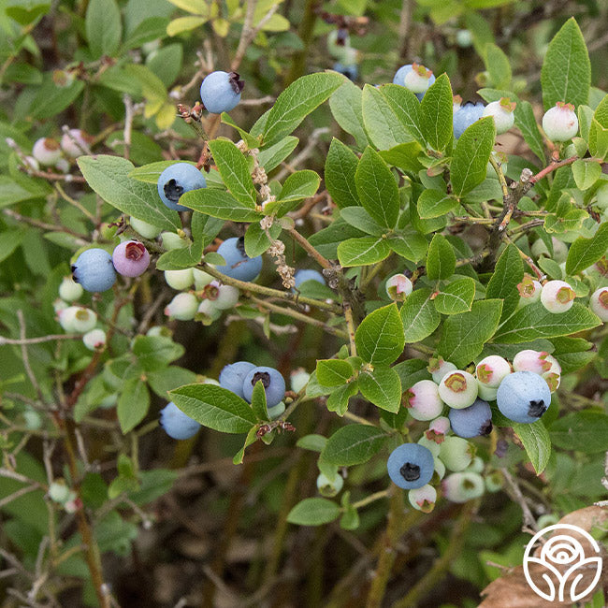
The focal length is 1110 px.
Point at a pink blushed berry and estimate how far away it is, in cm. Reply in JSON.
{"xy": [458, 389], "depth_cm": 26.0}
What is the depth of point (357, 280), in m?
0.293
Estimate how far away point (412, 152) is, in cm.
26.6
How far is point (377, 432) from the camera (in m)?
0.294
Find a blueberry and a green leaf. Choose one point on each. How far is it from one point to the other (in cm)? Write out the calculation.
Blueberry: at (523, 397), depth ~ 24.9 cm
Green leaf: at (544, 323), depth ~ 26.5 cm
Difference in the image plane ~ 1.8 cm
Depth difference = 26.5 - 24.9 = 1.6 cm
Total distance = sqrt(difference in the image plane**2 + depth difference**2) = sqrt(1.8**2 + 1.6**2) = 2.4 cm
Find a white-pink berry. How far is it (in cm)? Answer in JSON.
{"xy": [423, 400], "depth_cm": 26.8}
